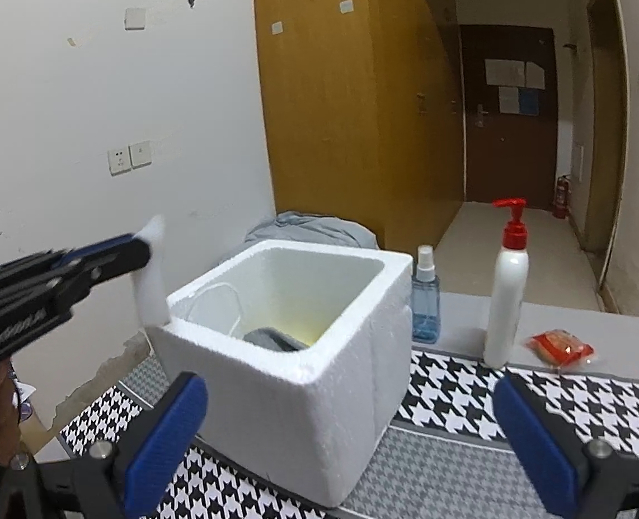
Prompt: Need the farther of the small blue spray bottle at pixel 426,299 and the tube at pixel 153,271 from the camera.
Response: the small blue spray bottle

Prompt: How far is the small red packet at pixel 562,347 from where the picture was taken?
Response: approximately 334 mm

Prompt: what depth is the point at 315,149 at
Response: approximately 1528 mm

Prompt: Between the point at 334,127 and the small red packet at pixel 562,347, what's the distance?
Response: approximately 1316 mm

